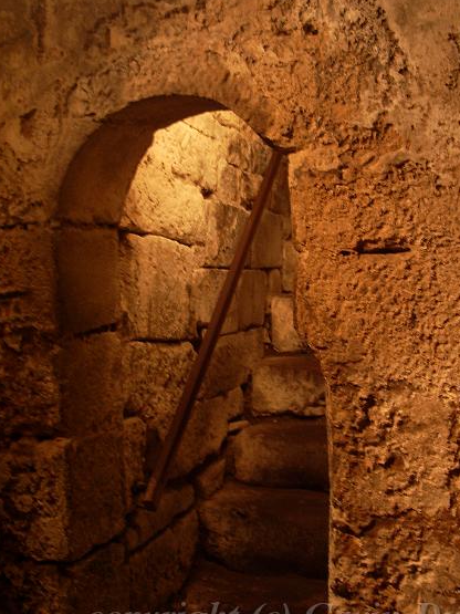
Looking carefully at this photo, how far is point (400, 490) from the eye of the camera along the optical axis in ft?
4.75

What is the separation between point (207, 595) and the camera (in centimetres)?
280

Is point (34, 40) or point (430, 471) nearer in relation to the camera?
point (430, 471)

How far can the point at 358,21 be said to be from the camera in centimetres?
142

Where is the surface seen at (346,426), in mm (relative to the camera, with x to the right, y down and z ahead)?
(286, 291, 1488)

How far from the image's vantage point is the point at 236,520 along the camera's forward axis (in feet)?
9.76

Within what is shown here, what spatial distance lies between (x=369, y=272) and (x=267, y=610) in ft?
6.04

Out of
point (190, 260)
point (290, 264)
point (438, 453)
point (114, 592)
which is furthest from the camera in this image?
point (290, 264)

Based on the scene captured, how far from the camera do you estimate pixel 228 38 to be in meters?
1.57

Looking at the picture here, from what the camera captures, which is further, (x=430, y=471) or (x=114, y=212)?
(x=114, y=212)

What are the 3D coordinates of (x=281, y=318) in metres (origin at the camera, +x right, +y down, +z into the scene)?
(0.33, 0.07, 3.89)

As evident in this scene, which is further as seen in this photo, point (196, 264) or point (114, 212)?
point (196, 264)

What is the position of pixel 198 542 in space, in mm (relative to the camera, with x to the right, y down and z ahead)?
(-154, 1156, 3038)

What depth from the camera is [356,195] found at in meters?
1.44

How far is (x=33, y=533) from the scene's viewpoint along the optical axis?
78.1 inches

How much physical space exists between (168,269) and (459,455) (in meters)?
1.57

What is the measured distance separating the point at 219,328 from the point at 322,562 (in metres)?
1.29

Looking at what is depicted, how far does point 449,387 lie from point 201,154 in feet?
6.09

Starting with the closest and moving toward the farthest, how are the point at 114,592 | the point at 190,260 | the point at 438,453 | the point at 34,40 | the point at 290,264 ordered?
the point at 438,453 → the point at 34,40 → the point at 114,592 → the point at 190,260 → the point at 290,264

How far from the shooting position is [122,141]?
6.29 feet

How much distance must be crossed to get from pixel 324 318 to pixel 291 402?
2.10 m

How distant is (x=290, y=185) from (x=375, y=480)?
0.76 metres

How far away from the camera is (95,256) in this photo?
2060mm
